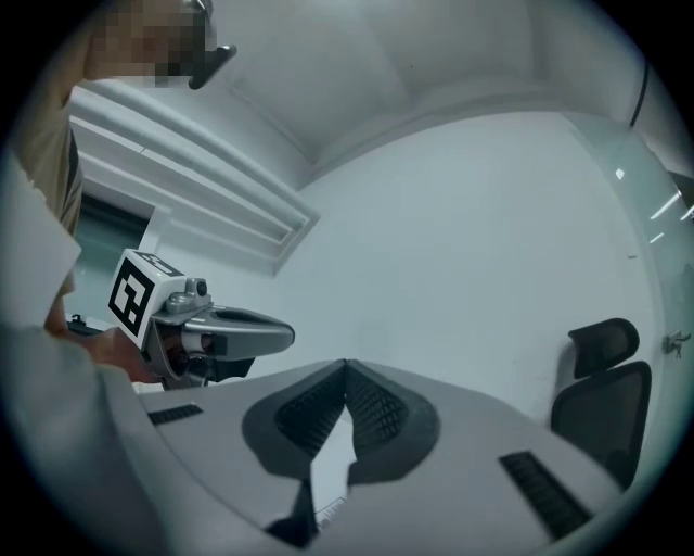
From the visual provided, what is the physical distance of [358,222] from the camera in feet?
3.194

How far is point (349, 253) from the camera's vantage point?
0.949m

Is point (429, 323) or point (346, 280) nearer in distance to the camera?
point (429, 323)

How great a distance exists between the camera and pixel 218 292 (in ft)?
3.222

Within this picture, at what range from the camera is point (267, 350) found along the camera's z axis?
0.494 ft

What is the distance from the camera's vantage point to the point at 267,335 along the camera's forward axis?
148 mm

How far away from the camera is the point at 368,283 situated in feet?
2.733

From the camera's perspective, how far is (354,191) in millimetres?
1073

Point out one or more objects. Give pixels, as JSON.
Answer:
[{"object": "black office chair", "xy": [602, 390]}]

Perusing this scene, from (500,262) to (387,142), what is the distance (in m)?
1.368

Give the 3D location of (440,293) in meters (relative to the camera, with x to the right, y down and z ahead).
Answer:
(0.384, 0.063, 0.631)

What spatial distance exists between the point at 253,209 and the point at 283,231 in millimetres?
344

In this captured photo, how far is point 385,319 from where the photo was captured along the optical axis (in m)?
0.734

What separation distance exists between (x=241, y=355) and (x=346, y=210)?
3.529ft

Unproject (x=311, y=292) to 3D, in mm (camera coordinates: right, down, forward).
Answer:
(-241, 91, 1045)

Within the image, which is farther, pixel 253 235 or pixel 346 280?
pixel 253 235

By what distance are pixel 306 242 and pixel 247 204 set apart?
56.7 cm

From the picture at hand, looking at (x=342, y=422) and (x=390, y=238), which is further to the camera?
(x=390, y=238)
